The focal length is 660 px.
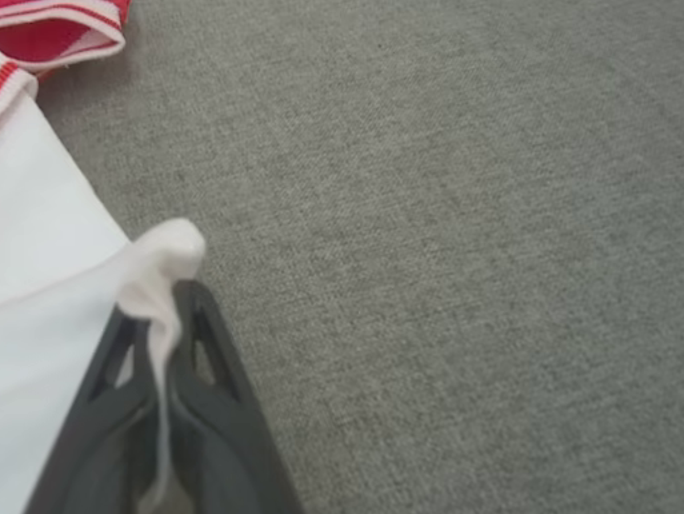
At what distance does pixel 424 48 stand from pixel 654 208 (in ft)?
0.239

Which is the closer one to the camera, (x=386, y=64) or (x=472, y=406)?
(x=472, y=406)

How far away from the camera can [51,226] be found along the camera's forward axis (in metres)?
0.130

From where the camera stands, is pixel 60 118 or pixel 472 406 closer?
pixel 472 406

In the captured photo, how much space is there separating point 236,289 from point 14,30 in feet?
0.317

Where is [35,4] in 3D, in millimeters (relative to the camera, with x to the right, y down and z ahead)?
(-80, -68, 160)

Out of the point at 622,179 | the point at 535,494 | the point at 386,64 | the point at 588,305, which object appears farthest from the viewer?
the point at 386,64

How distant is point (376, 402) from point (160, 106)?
9.8cm

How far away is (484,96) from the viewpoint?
17.8 centimetres

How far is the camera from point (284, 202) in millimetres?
152

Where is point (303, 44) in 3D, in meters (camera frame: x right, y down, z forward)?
(-0.011, -0.062, 0.192)

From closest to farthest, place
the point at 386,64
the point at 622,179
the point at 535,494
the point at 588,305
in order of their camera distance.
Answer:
the point at 535,494 → the point at 588,305 → the point at 622,179 → the point at 386,64

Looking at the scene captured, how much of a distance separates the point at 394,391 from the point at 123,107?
10.4 centimetres

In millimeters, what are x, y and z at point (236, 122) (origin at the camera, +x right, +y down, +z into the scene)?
(-27, -35, 168)

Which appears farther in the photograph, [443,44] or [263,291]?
[443,44]

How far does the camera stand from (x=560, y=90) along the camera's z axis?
0.594ft

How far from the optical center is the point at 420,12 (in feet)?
0.671

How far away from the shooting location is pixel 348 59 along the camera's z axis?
0.187 m

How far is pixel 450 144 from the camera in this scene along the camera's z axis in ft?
0.545

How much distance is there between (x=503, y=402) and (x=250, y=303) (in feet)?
0.163

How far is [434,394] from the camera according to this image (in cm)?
12.7

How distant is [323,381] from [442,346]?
2.4 cm

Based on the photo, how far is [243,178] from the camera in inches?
6.14
